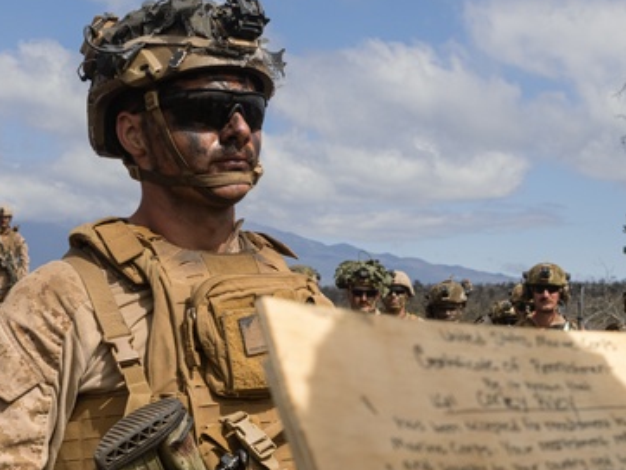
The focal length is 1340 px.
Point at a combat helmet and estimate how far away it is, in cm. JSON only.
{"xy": [172, 57], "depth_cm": 166.1}
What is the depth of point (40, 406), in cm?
155.2
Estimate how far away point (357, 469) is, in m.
0.920
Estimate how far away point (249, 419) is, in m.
1.632
